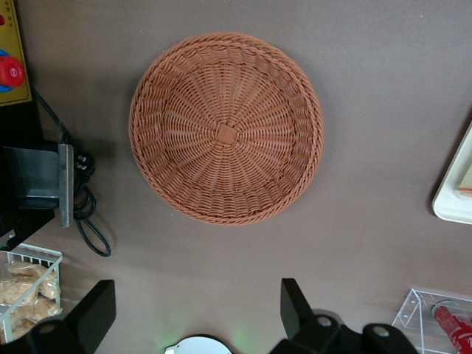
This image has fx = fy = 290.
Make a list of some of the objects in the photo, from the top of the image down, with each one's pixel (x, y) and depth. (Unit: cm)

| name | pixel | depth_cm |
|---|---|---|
| round wicker basket | [226, 128] | 46.2 |
| white tray | [448, 204] | 49.3 |
| white plastic basket | [51, 259] | 61.1 |
| bread in plastic bag | [49, 287] | 62.4 |
| bread in plastic bag | [43, 307] | 63.5 |
| clear plastic container | [415, 318] | 60.3 |
| red can | [453, 320] | 53.9 |
| bread in plastic bag | [23, 327] | 62.1 |

